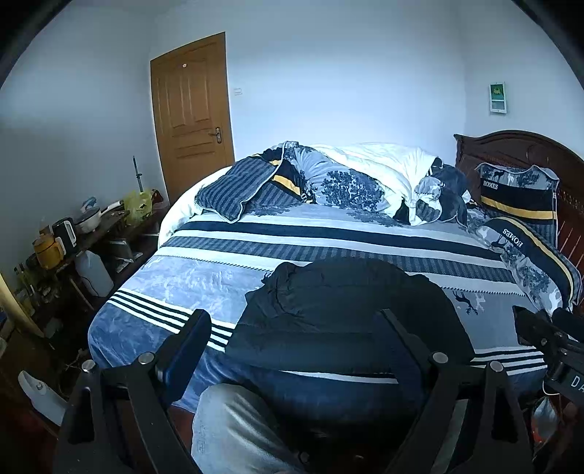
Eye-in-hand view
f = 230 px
depth reading for the door:
193.3 cm.
proximity winner the spot at column 373, row 243 vs the spot at column 427, row 113:
The spot at column 373, row 243.
depth at the bed at column 204, row 270:
75.7 cm.
the cluttered side table camera depth:
126.7 cm.
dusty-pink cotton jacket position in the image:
No dusty-pink cotton jacket visible.
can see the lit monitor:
Nope.
